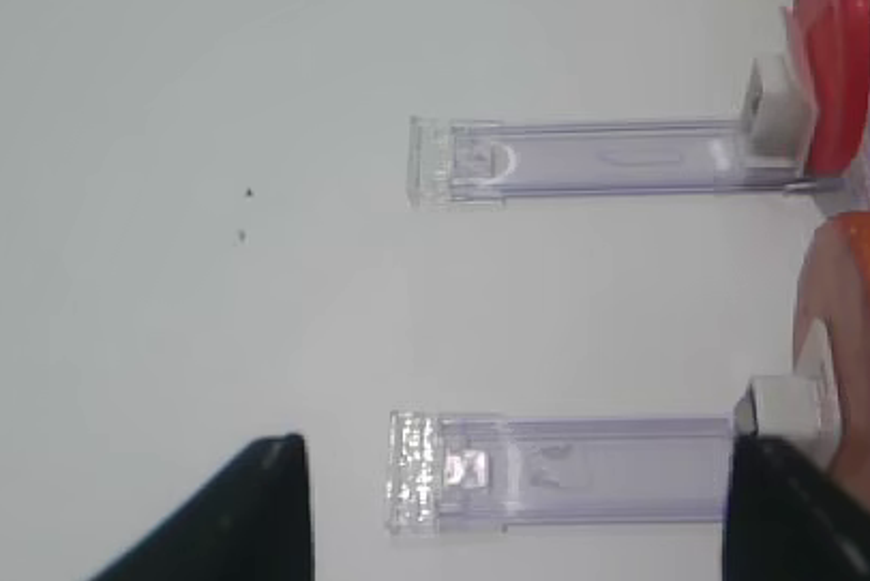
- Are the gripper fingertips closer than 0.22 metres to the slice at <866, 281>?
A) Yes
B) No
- A
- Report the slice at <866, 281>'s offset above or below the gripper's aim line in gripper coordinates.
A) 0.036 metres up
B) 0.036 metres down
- B
